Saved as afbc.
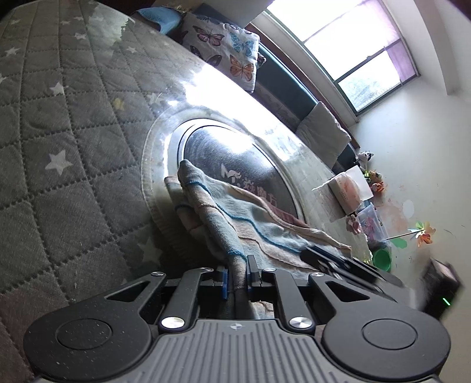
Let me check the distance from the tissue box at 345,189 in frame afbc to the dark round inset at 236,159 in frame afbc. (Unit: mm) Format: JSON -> {"value_mm": 432}
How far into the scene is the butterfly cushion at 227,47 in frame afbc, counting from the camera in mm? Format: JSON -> {"value_mm": 1149}
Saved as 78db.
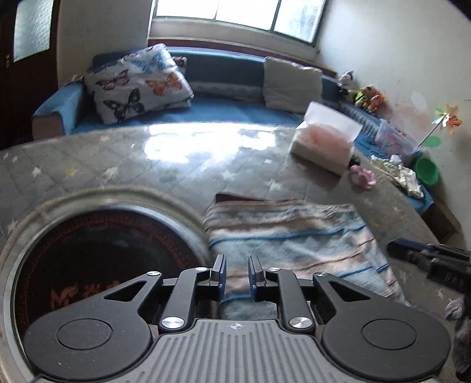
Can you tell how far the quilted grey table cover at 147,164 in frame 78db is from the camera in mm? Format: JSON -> {"value_mm": 308}
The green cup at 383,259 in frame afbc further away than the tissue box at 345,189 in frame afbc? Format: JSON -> {"value": true}
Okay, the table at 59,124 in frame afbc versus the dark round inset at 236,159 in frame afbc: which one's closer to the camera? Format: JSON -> {"value": "table"}
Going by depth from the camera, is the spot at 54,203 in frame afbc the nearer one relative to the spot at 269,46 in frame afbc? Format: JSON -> {"value": true}
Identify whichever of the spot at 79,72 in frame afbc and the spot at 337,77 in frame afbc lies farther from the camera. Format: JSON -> {"value": "spot at 337,77 in frame afbc"}
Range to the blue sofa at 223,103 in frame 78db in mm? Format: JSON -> {"value_mm": 1495}
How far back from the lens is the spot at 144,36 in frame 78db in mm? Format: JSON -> {"value_mm": 1169}
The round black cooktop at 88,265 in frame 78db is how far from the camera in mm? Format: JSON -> {"value_mm": 183}
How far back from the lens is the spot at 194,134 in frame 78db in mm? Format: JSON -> {"value_mm": 400}
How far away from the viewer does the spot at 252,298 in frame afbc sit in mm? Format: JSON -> {"value_mm": 102}
